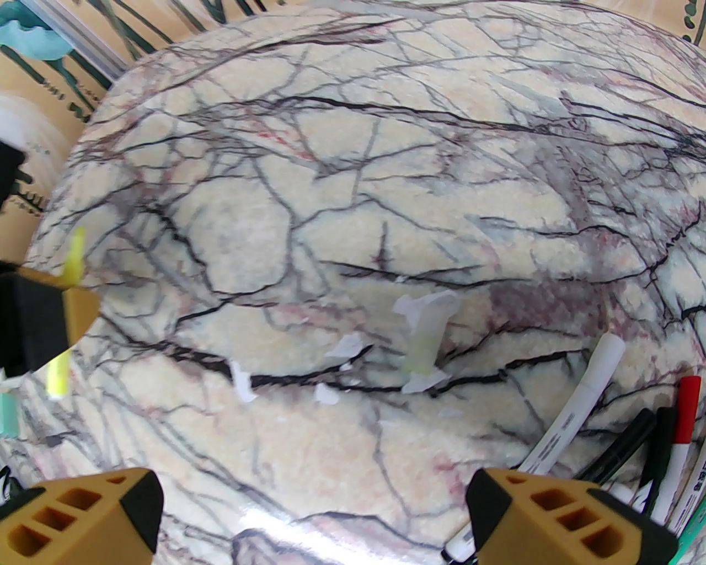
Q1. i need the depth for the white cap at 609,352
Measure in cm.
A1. Around 13.8 centimetres.

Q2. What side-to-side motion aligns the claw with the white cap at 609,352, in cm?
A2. 14.4 centimetres to the right, approximately.

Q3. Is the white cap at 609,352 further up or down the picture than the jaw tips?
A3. In the picture, the white cap at 609,352 appears further up.

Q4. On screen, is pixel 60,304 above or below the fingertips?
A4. In the photo, pixel 60,304 is above the fingertips.

